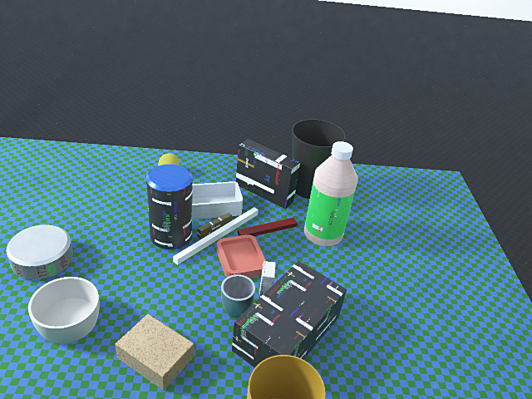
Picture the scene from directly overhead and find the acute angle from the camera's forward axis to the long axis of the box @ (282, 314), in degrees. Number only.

33

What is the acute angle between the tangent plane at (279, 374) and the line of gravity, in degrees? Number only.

1

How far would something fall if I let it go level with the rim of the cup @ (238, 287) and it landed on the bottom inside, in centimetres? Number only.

4.2

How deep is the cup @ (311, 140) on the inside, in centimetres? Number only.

12.0

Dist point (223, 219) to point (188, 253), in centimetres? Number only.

8.9

